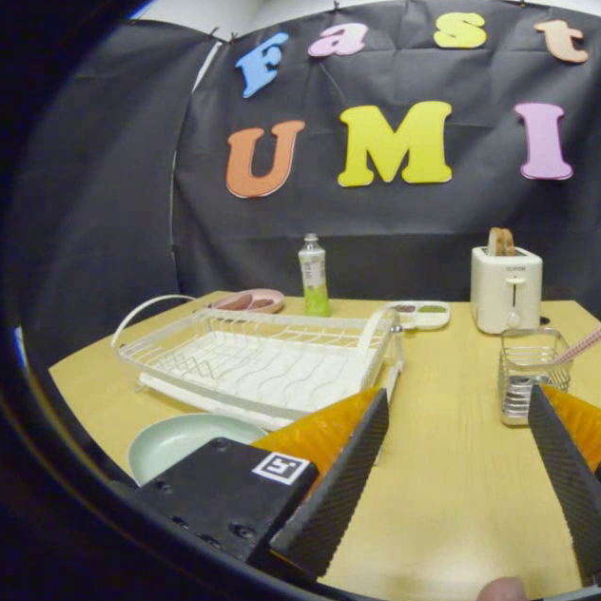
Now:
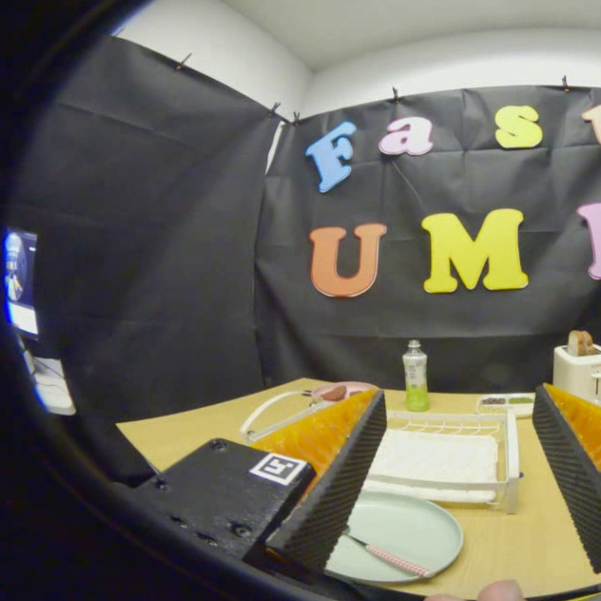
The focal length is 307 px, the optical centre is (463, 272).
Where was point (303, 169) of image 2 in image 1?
[231, 80]
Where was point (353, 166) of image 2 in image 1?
[279, 70]
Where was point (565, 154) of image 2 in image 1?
[509, 57]
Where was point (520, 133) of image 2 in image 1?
[461, 35]
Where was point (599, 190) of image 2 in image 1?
[543, 93]
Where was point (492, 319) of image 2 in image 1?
[409, 216]
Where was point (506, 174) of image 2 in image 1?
[439, 71]
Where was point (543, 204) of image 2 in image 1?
[476, 101]
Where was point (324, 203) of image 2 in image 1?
[246, 107]
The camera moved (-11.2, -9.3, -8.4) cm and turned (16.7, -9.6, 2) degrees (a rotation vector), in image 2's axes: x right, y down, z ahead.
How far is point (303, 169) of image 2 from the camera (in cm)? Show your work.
In image 1: (231, 80)
Lens distortion: too large to triangulate
Depth by eye ≈ 114.8 cm
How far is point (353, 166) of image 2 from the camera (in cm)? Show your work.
In image 1: (279, 70)
Lens distortion: too large to triangulate
Depth by eye ≈ 113.0 cm
